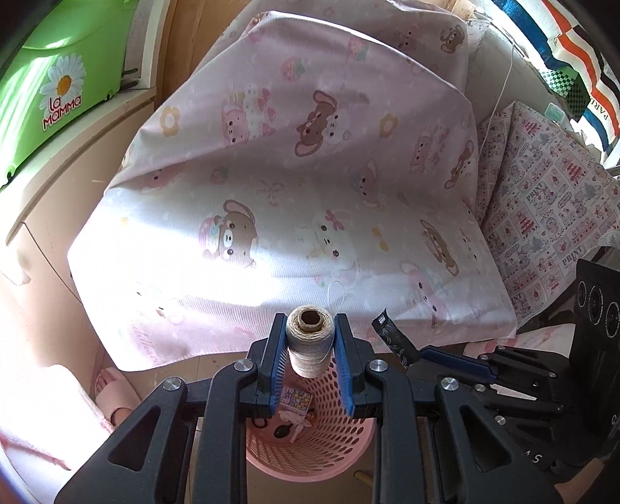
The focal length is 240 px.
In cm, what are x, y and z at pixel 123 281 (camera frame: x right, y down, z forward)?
(-14.4, 1.7, 14.4)

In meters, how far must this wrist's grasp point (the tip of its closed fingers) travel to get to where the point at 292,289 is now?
0.06

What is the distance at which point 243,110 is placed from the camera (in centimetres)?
21.4

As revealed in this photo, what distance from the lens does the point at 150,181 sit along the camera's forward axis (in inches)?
8.24

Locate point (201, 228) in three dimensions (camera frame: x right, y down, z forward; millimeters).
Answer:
(-94, -27, 194)

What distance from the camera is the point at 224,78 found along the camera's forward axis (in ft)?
0.61

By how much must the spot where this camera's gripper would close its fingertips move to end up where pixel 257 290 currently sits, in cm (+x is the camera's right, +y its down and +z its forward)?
(-3.8, -1.1, 4.5)

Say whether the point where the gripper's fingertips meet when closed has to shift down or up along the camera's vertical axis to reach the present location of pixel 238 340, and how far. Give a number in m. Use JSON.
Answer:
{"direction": "down", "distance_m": 0.041}

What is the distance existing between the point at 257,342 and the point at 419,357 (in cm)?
10.6

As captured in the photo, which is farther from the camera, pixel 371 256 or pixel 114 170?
pixel 114 170

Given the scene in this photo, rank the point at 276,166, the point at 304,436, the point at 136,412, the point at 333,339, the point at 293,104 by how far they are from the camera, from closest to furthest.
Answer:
the point at 136,412
the point at 333,339
the point at 293,104
the point at 276,166
the point at 304,436

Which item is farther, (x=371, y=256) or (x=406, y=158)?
(x=406, y=158)

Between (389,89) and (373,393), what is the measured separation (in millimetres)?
306

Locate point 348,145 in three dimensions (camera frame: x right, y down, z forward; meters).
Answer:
(0.050, -0.142, 0.273)

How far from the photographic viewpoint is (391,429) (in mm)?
50

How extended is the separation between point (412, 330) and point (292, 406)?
389 millimetres

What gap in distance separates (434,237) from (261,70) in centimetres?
31.0

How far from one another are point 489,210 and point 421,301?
44.0 centimetres

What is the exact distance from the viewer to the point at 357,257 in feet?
0.75

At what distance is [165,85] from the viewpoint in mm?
469

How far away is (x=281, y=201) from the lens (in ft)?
0.81

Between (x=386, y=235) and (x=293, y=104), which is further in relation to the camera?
(x=386, y=235)

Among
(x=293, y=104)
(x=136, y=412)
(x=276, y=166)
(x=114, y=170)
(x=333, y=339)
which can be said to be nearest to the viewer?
(x=136, y=412)

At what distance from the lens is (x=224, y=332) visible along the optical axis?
0.20 meters

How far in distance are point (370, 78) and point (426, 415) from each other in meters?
0.31

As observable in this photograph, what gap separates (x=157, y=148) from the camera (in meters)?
0.20

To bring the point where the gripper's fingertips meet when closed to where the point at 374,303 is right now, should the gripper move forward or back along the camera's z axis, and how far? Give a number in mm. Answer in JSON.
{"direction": "forward", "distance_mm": 69}
